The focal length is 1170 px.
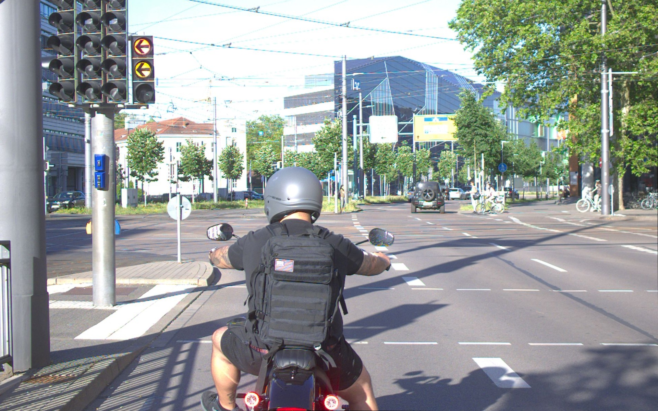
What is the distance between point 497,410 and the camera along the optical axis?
26.7 ft

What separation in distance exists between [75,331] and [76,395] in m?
4.09

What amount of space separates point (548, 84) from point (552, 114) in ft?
6.13

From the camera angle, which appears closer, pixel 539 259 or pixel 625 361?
pixel 625 361

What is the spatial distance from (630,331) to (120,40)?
21.7ft

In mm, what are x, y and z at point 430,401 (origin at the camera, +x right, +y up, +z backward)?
(736, -1417, -8341)

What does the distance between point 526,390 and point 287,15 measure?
19998 millimetres

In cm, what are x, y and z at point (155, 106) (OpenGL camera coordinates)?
(-203, 112, -1392)

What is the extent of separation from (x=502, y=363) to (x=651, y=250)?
58.2 feet

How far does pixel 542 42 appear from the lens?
61883 mm

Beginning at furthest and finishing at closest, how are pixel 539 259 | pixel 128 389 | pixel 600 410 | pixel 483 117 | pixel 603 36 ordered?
pixel 483 117 > pixel 603 36 > pixel 539 259 > pixel 128 389 > pixel 600 410

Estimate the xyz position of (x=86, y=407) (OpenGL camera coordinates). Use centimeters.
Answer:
(-158, -135, -772)

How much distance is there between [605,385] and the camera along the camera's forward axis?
915cm

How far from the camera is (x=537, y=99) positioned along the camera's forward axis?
68010mm

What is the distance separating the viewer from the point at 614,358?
34.4ft

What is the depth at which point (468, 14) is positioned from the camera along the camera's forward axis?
65038 mm

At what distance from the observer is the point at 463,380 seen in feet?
30.7

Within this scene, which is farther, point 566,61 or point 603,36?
point 566,61

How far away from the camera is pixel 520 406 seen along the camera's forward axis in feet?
26.9

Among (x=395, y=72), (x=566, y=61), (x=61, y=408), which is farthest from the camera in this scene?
(x=566, y=61)

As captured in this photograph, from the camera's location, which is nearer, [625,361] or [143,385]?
[143,385]

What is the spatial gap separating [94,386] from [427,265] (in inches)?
550

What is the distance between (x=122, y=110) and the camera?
1411 centimetres
